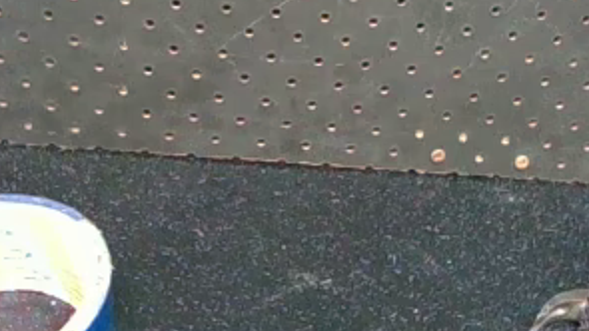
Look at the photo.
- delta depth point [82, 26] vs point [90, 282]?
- Something like 92 millimeters.
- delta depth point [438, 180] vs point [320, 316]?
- Something like 90 millimeters.
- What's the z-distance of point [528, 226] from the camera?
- Depth: 357 millimeters.
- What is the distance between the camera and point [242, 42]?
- The camera is 331 millimeters from point [242, 42].
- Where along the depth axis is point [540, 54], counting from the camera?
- Looks like 343 millimeters.
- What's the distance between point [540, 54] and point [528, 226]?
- Straight line: 92 millimeters.
